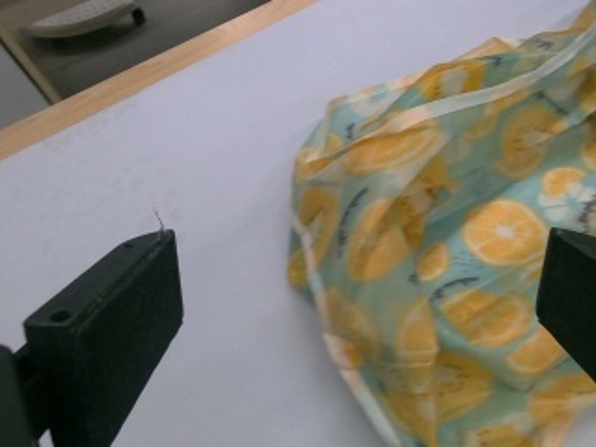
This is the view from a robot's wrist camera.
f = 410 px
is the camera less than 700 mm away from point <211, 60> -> Yes
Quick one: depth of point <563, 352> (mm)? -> Approx. 176 mm
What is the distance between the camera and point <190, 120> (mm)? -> Approx. 353 mm
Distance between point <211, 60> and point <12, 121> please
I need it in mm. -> Approx. 1155 mm
